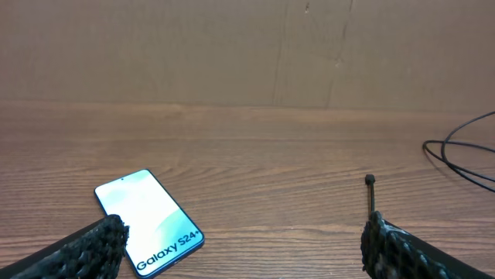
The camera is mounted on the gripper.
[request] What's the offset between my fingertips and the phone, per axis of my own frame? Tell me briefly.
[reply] I'd say 91mm to the left, 144mm down and 132mm forward.
